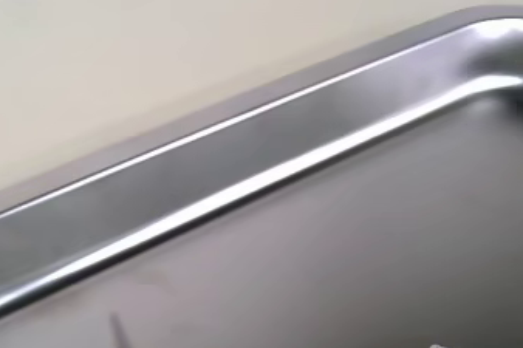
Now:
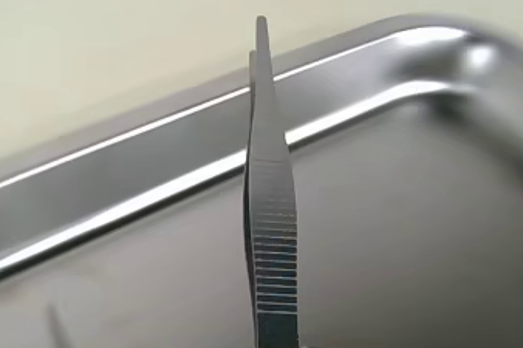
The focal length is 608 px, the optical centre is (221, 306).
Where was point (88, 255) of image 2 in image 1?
[152, 262]
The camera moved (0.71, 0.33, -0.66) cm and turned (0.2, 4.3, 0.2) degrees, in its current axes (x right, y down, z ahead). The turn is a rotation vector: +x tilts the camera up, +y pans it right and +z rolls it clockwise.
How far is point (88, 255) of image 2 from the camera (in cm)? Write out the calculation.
Match in image 1: (152, 262)
Lens distortion: small
With the camera's turn undone = (152, 262) rotated by (-0.2, -4.3, -0.2) degrees = (105, 264)
Parallax in x = 105 − 88 = 17 px
Pixels from centre = 105 − 221 = -116 px
Depth = (focal length × move right − pixels from centre × move ahead) ÷ parallax = (608 × 0.71 − (-116) × (-0.66)) ÷ 17 = (431.68 − 76.56) ÷ 17 = 355.12 ÷ 17 = 20.9 cm
